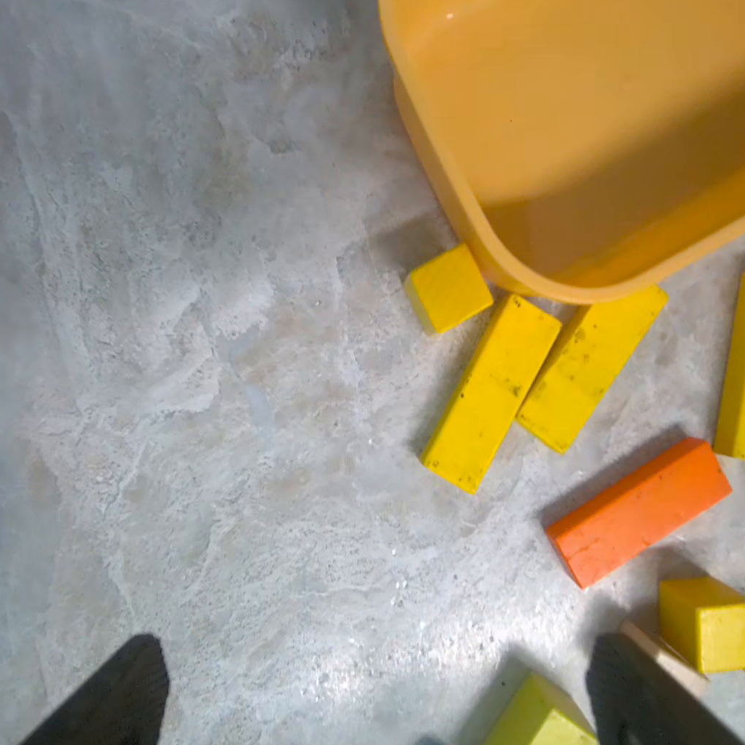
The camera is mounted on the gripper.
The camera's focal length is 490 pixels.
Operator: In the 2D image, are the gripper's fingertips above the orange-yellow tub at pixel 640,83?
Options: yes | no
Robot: no
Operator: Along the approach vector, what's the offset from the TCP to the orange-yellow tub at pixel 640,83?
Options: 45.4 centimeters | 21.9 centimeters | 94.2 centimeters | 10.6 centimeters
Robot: 21.9 centimeters
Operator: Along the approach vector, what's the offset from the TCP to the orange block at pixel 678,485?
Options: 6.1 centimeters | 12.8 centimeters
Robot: 12.8 centimeters
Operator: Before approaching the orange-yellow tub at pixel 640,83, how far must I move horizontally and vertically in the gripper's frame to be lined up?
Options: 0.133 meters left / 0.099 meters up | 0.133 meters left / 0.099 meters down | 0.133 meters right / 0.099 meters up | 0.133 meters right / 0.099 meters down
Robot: 0.133 meters right / 0.099 meters up
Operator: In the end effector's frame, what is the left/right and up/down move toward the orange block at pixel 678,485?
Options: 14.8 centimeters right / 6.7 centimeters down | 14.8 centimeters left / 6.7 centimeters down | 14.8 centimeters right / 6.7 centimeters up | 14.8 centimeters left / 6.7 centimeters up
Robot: 14.8 centimeters right / 6.7 centimeters down
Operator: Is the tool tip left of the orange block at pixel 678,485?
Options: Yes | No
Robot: Yes
